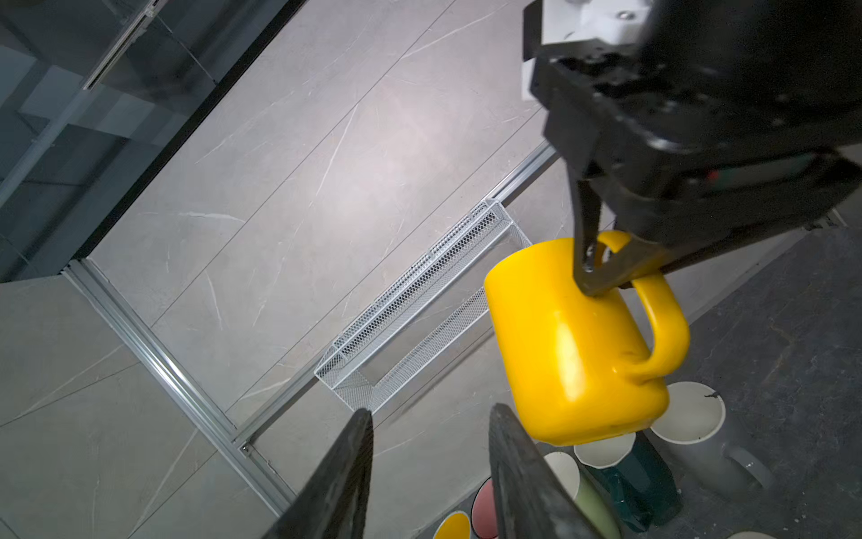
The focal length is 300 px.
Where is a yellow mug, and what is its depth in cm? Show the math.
Location: (585, 373)
Opposite edges: (504, 360), (681, 311)
Size in pixels = √((681 - 504)² + (360 - 311)²) = 184 px
True size ≈ 8.6 cm
Distance = focal length · true size / size in pixels = 300 · 8.6 / 184 = 14.0 cm
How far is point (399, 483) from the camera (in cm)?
71.4
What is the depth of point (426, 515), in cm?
71.2
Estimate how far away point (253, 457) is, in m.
0.72
